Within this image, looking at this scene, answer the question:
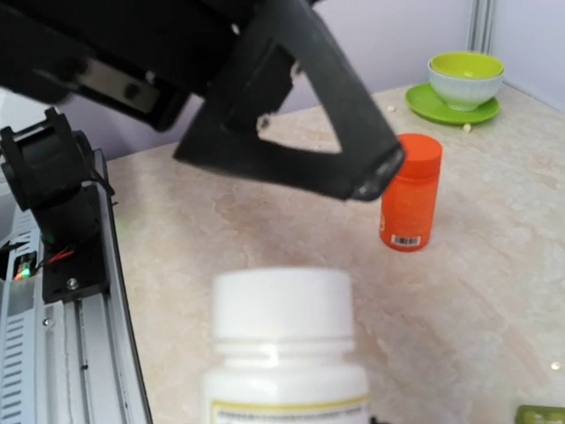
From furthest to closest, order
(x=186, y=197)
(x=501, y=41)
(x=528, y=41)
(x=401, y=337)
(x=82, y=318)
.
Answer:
(x=501, y=41) > (x=528, y=41) > (x=186, y=197) > (x=82, y=318) > (x=401, y=337)

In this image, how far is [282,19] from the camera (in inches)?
5.24

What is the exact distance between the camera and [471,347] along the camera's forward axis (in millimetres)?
346

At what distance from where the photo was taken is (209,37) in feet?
0.469

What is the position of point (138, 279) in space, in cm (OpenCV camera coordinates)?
(-14.1, 6.8, 44.1)

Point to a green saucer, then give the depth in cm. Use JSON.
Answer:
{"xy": [450, 108], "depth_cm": 67.8}

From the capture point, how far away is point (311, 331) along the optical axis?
76 millimetres

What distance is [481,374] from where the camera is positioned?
32.5 cm

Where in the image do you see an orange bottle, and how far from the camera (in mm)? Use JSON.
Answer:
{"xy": [410, 203], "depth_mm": 404}

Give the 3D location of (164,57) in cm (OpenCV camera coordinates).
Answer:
(-3.6, -4.9, 13.8)

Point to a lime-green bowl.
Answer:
(465, 72)

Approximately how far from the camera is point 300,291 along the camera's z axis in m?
0.078

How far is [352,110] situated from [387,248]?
356mm

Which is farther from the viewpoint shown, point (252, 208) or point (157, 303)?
point (252, 208)

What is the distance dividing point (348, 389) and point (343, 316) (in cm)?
1.3

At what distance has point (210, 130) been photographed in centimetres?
14.5

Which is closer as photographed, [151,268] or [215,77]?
[215,77]

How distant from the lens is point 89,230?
479mm

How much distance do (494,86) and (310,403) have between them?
0.674 metres

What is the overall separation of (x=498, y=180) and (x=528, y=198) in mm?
46
